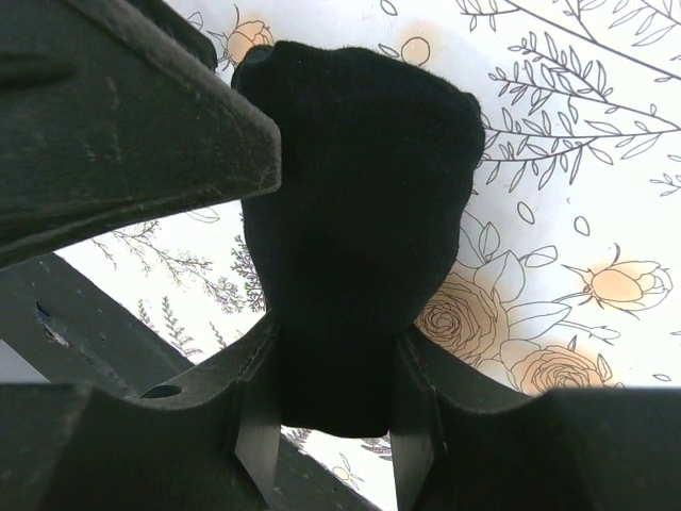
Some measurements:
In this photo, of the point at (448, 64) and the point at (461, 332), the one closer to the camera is the point at (448, 64).
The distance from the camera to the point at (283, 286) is 10.4 cm.
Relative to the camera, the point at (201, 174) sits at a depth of 6.5 cm.
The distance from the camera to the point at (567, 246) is 12.2 cm.
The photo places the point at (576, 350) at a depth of 13.2 cm.
